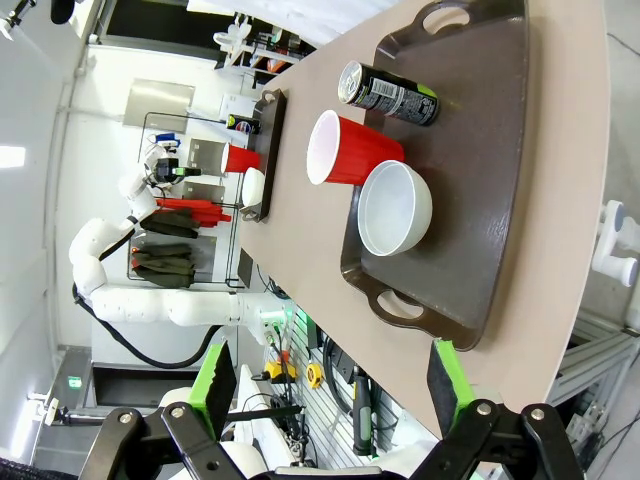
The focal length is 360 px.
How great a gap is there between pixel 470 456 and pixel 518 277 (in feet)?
0.910

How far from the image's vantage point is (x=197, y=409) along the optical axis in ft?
0.328

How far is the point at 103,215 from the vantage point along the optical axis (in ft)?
13.219

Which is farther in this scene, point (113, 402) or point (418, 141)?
point (113, 402)

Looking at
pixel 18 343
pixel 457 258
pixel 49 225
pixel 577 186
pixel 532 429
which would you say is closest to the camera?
pixel 532 429

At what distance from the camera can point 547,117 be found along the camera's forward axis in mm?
280

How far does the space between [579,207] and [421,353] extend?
0.254 metres

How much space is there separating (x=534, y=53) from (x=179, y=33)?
16.429ft

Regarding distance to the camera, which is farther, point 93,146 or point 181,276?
point 181,276

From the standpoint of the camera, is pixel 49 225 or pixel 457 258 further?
pixel 49 225

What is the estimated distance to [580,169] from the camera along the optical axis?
252mm

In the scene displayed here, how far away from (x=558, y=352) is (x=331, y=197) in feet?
1.596

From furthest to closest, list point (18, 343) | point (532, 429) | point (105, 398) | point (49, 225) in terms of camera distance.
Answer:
point (105, 398), point (49, 225), point (18, 343), point (532, 429)

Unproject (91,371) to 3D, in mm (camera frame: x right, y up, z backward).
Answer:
(-3376, -1784, -4284)

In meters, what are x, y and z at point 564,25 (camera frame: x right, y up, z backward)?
(0.232, 0.216, -0.248)

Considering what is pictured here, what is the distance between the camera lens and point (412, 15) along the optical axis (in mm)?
468

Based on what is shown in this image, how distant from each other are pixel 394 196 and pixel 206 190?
4.426m

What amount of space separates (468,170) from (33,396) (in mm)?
4723

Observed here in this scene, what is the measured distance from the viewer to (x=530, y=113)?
0.975ft

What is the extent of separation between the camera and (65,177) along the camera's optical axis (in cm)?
371.2

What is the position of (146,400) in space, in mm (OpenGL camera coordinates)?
(-2807, -2396, -4893)

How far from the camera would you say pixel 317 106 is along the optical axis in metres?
0.768

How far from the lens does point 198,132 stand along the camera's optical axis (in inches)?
170.60
